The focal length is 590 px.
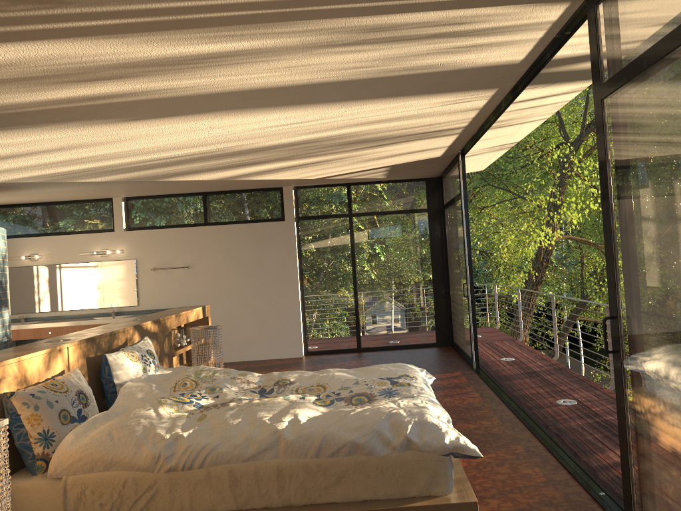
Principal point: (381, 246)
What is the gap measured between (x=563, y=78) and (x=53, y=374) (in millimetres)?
3805

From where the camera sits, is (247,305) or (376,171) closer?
(376,171)

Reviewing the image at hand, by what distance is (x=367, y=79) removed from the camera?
3226 millimetres

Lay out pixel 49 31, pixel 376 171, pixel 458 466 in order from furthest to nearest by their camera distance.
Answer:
pixel 376 171 > pixel 458 466 > pixel 49 31

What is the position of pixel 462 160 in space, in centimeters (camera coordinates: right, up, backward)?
(95, 100, -687)

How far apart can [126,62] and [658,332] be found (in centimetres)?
233

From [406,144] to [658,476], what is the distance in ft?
12.2

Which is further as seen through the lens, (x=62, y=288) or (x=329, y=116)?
(x=62, y=288)

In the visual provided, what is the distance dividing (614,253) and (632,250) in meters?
0.18

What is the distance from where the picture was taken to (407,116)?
14.3 feet

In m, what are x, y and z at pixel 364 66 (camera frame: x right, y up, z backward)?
(-0.09, 0.92, -3.01)

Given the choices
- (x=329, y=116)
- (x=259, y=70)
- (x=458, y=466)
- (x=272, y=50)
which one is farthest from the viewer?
(x=329, y=116)

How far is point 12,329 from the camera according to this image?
787 cm

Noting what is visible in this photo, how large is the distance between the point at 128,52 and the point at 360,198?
646 cm

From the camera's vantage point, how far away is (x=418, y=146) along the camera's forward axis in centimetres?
574

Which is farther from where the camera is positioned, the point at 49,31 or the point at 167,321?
the point at 167,321

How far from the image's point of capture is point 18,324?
8340 millimetres

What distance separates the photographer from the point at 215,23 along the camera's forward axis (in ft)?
7.06

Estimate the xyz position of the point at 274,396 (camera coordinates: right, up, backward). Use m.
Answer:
(-0.63, -0.88, -3.43)

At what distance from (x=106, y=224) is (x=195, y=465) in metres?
6.88

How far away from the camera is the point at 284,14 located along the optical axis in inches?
86.7

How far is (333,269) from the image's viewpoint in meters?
8.62

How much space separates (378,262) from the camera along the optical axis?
8.64m
